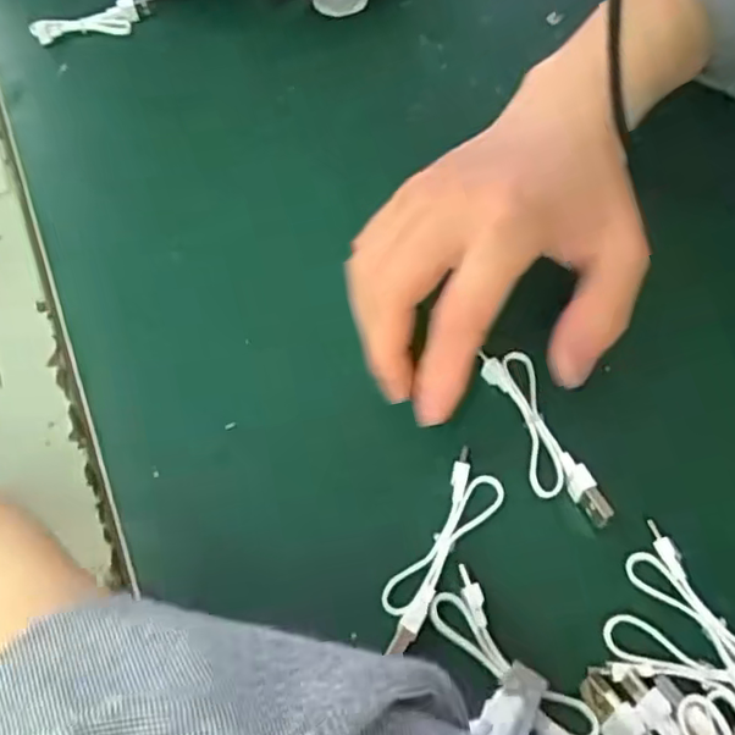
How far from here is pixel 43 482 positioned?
0.963ft

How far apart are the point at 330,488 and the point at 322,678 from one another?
0.548ft

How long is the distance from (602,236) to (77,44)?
1.084 feet

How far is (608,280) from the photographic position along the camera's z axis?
0.27 metres

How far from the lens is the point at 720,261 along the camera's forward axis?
35.9 cm

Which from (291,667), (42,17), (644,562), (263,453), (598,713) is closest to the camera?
(291,667)

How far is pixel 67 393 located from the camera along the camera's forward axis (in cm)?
31.1

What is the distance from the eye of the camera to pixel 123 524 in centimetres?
28.4

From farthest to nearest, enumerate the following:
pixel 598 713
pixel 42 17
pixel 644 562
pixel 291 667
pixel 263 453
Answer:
pixel 42 17
pixel 263 453
pixel 644 562
pixel 598 713
pixel 291 667

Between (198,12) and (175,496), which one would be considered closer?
(175,496)

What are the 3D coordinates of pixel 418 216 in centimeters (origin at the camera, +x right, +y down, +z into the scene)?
(1.9, -5.8, 27.2)

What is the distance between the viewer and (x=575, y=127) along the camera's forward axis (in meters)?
0.28

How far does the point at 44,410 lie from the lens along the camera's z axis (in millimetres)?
307

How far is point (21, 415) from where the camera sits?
306 mm

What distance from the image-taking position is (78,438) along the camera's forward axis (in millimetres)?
301

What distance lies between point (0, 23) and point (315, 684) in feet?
1.44

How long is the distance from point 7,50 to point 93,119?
80 mm

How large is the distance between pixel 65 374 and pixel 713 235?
0.32 m

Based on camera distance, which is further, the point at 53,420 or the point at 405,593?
the point at 53,420

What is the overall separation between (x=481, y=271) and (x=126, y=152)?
8.98 inches

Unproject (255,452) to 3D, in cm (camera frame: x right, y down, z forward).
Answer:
(-4.7, 3.5, 30.4)

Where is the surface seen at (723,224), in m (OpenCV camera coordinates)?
(0.179, -0.073, 0.362)

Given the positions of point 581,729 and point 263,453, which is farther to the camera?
point 263,453
